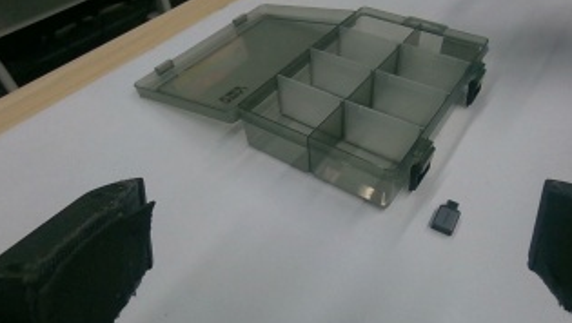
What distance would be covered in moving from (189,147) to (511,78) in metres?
0.306

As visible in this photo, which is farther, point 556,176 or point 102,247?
point 556,176

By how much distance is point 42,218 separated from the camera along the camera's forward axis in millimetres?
293

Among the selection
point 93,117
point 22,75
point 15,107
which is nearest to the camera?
point 93,117

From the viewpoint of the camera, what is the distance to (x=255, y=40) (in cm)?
44.0

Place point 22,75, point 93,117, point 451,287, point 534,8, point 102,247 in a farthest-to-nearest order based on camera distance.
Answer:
point 22,75 → point 534,8 → point 93,117 → point 451,287 → point 102,247

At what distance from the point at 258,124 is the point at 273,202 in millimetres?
59

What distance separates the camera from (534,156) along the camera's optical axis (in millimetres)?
298

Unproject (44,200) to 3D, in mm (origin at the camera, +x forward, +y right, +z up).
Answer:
(305, -182, -30)

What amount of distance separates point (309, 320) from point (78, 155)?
0.781 ft

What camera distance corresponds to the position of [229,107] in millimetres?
326

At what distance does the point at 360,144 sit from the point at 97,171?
0.212 metres

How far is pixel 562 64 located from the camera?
37.9cm

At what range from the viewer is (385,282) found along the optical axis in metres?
0.238

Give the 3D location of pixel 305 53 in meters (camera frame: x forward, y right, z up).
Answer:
(0.347, 0.018, 0.095)

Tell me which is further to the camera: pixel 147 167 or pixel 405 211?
pixel 147 167

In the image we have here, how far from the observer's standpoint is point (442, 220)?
0.257 m

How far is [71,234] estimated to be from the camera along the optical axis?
6.4 centimetres

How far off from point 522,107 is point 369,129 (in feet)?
0.505

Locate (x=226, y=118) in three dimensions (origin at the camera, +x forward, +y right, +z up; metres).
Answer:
(0.316, -0.047, 0.034)

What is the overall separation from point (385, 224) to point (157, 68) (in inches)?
10.87

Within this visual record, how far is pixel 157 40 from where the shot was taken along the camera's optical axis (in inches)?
19.74

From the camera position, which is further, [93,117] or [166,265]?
[93,117]
